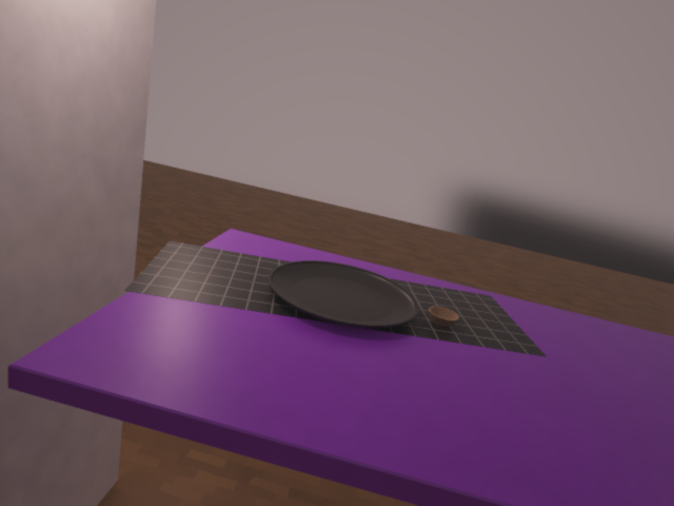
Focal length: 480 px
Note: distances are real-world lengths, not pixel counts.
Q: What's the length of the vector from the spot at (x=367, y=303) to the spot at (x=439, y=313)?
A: 12.6 centimeters.
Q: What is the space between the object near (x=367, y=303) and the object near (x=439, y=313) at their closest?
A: 1.7 centimeters.
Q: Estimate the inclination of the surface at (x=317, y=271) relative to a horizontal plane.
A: 15 deg.
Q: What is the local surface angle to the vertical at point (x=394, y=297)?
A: 77 deg.
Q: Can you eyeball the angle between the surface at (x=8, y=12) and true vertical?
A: 0 deg.
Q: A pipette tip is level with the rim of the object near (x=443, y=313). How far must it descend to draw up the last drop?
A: 1.3 centimeters.
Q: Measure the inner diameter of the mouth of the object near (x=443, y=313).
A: 4.6 centimeters.
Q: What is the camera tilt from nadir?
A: 73 deg.
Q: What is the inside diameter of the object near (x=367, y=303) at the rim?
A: 24.8 centimeters.
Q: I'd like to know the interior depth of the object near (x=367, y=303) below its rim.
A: 1.6 centimeters.
